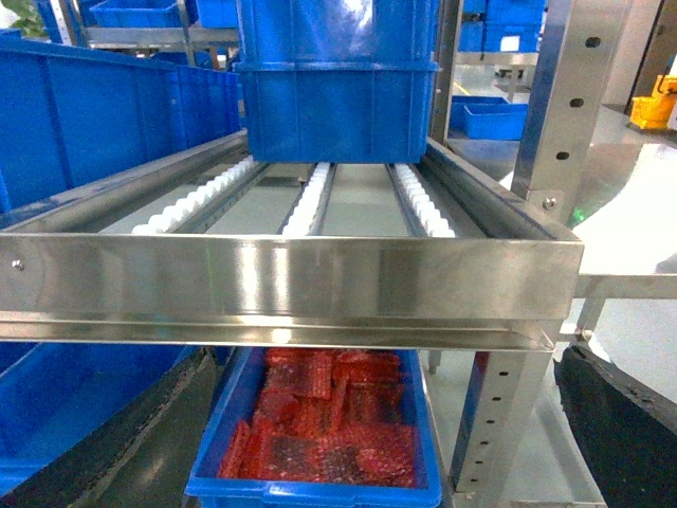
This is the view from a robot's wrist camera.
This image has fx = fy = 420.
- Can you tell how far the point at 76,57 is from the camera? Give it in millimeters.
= 481
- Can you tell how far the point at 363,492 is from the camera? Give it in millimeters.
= 556
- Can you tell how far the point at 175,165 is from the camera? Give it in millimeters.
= 648
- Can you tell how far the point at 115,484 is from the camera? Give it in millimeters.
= 61
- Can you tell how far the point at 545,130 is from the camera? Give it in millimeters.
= 393
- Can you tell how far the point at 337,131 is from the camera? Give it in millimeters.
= 761
